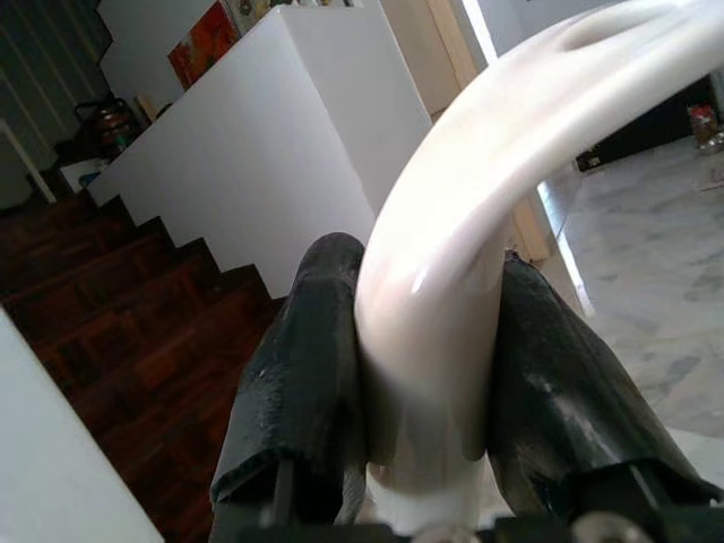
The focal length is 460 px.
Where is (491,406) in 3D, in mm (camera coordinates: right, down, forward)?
(20, 22, 71)

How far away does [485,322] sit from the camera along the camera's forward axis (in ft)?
0.203

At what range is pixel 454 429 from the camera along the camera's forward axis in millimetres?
69

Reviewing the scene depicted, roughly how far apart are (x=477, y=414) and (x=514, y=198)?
34 millimetres

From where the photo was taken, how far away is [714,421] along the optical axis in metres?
0.928

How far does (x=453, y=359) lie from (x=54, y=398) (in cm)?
77.9

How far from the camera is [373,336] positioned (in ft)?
0.197

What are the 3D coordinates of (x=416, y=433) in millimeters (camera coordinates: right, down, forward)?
(8, 24, 65)

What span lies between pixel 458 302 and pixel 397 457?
0.025 metres

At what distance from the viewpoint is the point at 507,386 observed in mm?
65

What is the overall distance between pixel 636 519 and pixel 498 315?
34 mm

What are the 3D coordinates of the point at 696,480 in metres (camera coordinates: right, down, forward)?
(0.048, 0.031, 0.065)

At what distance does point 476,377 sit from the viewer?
2.61 inches

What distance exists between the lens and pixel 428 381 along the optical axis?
0.205 ft

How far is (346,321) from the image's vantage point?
6.2cm

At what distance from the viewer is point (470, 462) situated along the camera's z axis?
0.244 feet
